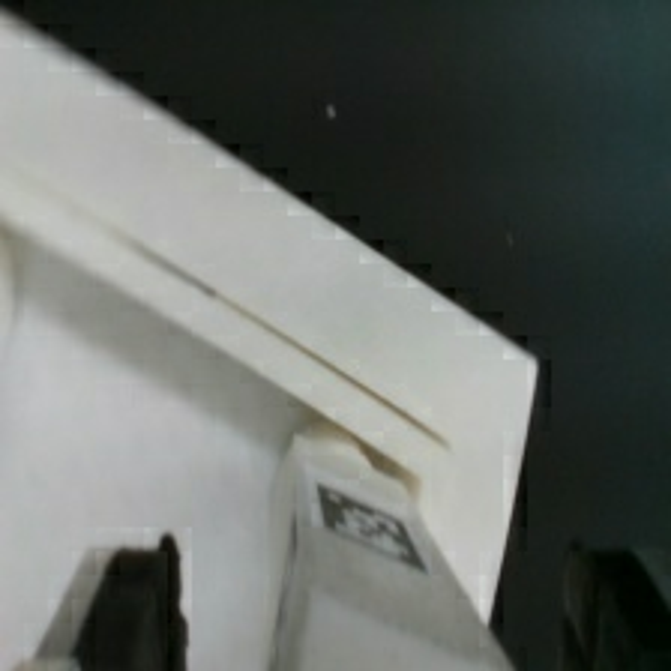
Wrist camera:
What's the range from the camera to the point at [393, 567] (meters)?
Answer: The point at [393, 567] sits about 0.082m away.
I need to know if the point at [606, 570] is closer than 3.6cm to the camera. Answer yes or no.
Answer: No
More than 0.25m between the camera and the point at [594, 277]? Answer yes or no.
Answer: No
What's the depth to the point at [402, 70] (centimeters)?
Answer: Maybe 15.3cm.
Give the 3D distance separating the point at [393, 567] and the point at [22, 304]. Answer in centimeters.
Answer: 11.9cm or so.
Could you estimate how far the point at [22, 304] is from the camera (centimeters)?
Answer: Maybe 13.8cm.
